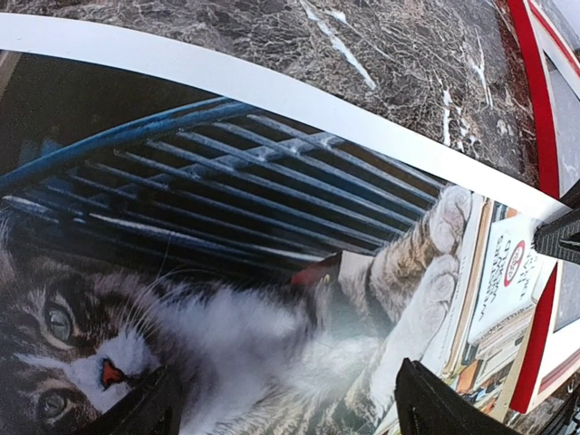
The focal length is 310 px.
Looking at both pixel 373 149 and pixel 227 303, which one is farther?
pixel 373 149

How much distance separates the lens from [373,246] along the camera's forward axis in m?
0.125

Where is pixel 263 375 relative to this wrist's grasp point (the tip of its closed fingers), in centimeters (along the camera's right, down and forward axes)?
(-0.9, 0.5, 1.4)

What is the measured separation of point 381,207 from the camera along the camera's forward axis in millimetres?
127

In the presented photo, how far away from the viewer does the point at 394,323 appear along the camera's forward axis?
0.129 meters

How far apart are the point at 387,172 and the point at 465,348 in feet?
0.381

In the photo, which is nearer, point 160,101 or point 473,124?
point 160,101

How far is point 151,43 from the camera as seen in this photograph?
0.317 ft

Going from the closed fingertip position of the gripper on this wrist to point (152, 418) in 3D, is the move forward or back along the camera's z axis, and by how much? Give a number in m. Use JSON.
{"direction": "back", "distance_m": 0.023}

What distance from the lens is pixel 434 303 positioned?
0.139 meters

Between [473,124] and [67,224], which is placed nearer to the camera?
[67,224]

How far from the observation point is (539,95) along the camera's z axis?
0.650 ft

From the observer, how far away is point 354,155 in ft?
0.401

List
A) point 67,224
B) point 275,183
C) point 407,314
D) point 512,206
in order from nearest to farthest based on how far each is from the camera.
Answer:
point 67,224 → point 275,183 → point 407,314 → point 512,206

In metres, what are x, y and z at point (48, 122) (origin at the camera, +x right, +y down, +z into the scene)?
(-0.080, -0.032, 0.082)

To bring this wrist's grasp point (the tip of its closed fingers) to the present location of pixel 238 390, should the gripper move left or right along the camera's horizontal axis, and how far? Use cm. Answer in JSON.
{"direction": "left", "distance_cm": 1.9}

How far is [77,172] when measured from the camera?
0.086 meters

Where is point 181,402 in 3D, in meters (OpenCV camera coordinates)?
(-0.036, 0.066, 0.094)

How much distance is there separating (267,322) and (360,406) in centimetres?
6.6

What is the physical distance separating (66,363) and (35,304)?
0.023 m

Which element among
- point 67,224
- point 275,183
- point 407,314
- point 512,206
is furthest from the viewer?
point 512,206

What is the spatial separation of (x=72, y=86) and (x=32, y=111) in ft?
0.056

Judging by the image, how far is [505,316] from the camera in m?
0.167

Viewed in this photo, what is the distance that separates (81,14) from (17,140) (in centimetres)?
5.6

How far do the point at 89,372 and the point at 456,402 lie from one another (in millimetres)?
113

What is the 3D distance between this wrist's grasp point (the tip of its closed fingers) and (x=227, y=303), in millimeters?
34

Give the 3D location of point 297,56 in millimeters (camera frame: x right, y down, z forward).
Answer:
(7, -69, 120)
